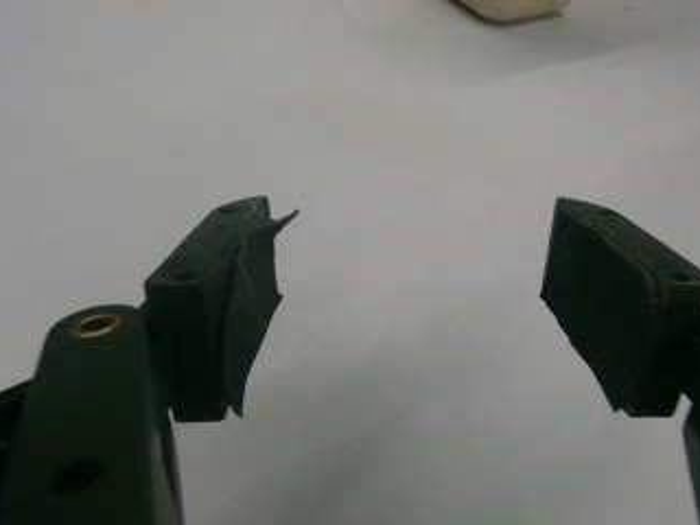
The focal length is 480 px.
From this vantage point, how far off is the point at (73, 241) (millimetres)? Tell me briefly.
Roughly 175 millimetres.
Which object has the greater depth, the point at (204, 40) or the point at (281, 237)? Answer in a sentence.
My answer is the point at (204, 40).
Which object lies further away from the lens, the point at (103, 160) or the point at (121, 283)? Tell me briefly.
The point at (103, 160), by depth.
